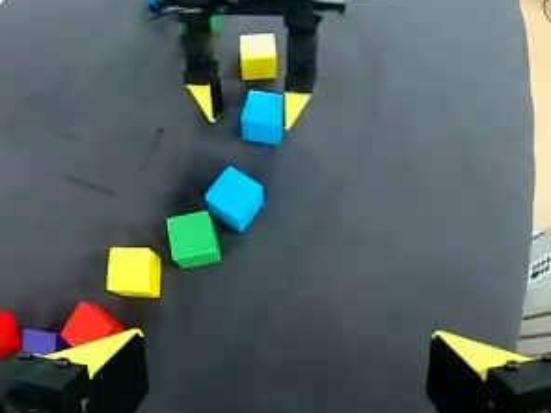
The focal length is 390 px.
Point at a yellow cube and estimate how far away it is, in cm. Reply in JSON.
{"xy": [133, 268], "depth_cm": 24.5}
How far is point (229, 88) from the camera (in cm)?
33.8
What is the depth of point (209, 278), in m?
0.274
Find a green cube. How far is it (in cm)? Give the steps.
Location: (190, 231)
Endpoints: (188, 215), (198, 265)
Apparent size = sqrt((198 - 188)^2 + (265 - 215)^2) = 51 px
Real size ≈ 3.4 cm
Distance from the camera = focal length * real size / apparent size = 390 * 3.4 / 51 = 26.0 cm
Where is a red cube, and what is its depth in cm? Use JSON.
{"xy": [92, 324], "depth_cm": 22.8}
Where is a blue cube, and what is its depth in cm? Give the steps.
Location: (237, 196)
Endpoints: (214, 184), (257, 213)
Apparent size = sqrt((257 - 214)^2 + (213 - 184)^2) = 52 px
Real size ≈ 3.6 cm
Distance from the camera = focal length * real size / apparent size = 390 * 3.6 / 52 = 27.0 cm
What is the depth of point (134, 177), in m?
0.302
